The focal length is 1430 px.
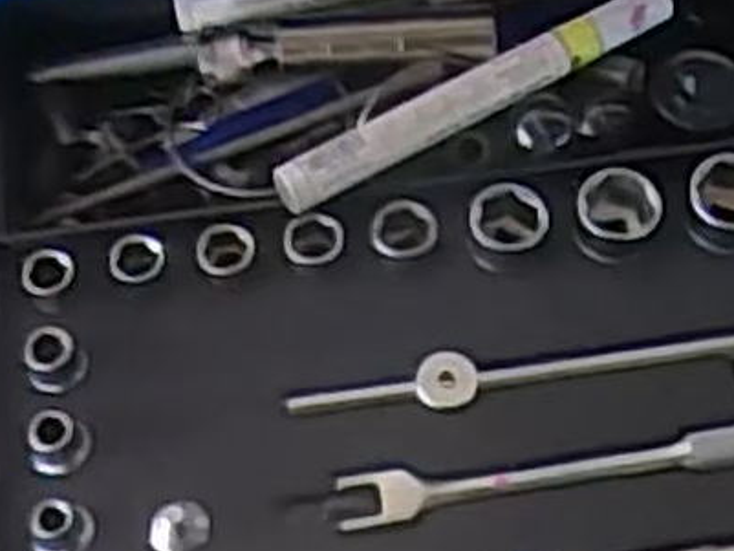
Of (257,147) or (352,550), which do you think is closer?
(352,550)

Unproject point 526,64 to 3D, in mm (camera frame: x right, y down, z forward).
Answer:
(50, -66, 445)

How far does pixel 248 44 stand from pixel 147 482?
13.8 cm

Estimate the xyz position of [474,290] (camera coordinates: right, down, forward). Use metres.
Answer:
(0.033, 0.004, 0.430)

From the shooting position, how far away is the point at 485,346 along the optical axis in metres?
0.422

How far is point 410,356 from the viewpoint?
42.1cm

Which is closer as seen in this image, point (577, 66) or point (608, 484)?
point (608, 484)

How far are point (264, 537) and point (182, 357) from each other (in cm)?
6.0

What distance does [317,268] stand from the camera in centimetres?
43.3

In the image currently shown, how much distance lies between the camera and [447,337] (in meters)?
0.423

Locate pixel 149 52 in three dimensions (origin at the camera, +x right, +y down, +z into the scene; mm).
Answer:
(-71, -73, 471)

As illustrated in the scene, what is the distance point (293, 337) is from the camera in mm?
425

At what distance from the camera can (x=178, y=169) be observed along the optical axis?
449 mm

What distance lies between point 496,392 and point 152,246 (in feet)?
0.362

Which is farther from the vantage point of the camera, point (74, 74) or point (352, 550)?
point (74, 74)

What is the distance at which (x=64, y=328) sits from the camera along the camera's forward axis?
0.423 m

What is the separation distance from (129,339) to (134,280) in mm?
18

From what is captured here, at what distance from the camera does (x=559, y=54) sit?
0.448 m

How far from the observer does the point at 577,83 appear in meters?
0.459

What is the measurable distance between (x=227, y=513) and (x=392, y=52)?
0.499 feet

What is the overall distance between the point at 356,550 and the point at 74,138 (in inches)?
6.46
